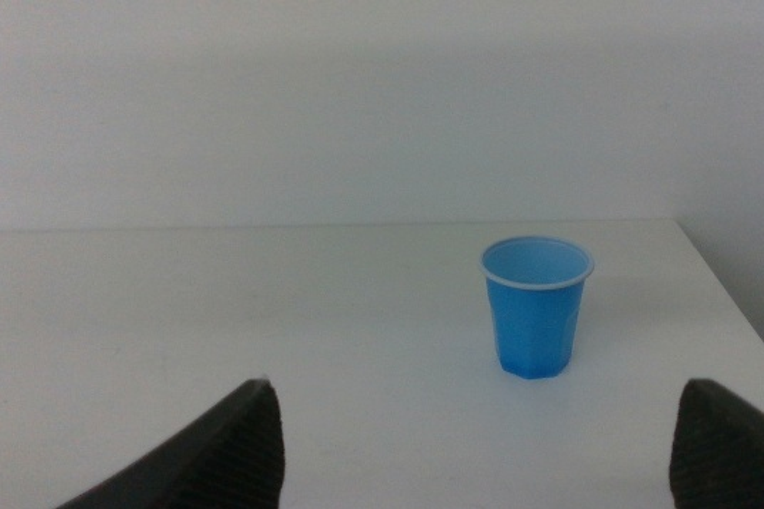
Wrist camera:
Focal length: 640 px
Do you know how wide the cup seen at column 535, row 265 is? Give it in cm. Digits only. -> 5
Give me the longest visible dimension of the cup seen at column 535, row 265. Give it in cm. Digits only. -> 9
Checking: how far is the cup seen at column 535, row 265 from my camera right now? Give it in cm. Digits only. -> 43
